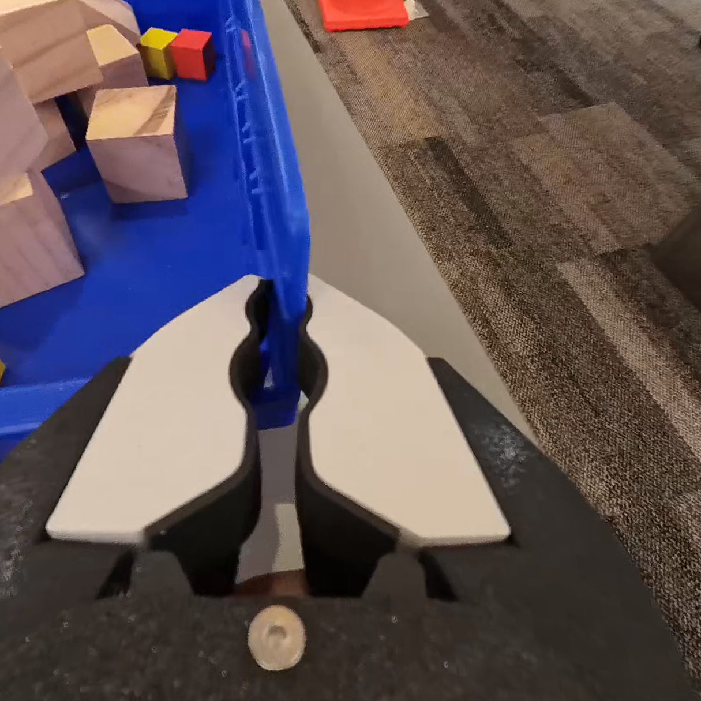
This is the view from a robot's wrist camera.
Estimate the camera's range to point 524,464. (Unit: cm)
8.0 cm
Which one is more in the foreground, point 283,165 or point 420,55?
Point 283,165
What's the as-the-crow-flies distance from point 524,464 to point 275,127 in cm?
9.2 cm
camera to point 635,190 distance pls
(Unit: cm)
128.4 cm
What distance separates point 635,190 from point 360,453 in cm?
146.6 cm
